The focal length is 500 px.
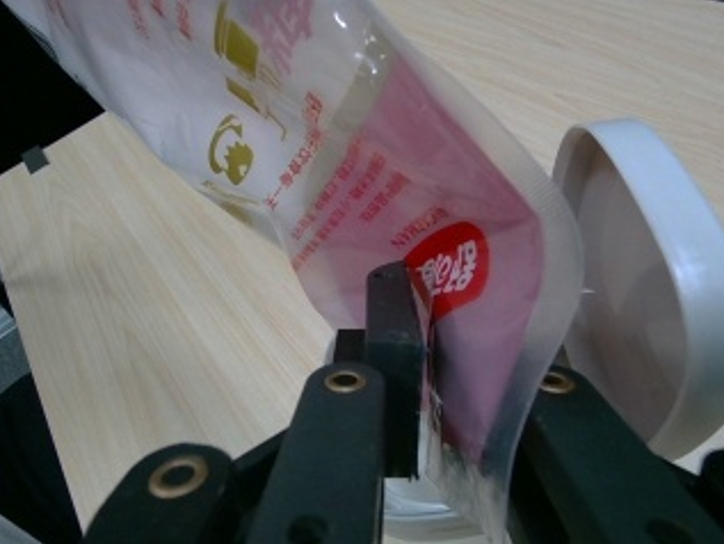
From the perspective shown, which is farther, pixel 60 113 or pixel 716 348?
pixel 60 113

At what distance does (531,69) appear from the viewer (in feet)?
1.345

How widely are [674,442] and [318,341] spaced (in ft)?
0.742

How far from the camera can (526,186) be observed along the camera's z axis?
0.074 m

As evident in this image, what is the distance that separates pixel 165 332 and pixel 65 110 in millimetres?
770

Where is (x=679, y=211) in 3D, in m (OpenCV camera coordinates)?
(0.058, -0.011, 0.088)

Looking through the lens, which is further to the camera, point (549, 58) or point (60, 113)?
point (60, 113)

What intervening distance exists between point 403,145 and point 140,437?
0.276m

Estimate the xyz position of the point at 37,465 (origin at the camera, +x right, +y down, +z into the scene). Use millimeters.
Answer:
(-246, 147, 384)

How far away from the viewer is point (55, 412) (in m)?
0.326

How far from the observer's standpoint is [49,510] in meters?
0.365

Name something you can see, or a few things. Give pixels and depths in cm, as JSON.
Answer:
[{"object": "flipped-up lid", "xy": [654, 282], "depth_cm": 10.1}]

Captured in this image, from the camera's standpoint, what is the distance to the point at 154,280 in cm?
37.6

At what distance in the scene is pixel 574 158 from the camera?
129 millimetres

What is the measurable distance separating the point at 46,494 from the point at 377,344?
0.404 metres

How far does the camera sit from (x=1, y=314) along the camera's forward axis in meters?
1.274

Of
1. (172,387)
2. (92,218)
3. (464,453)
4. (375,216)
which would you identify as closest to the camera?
(464,453)

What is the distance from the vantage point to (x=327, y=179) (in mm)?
125
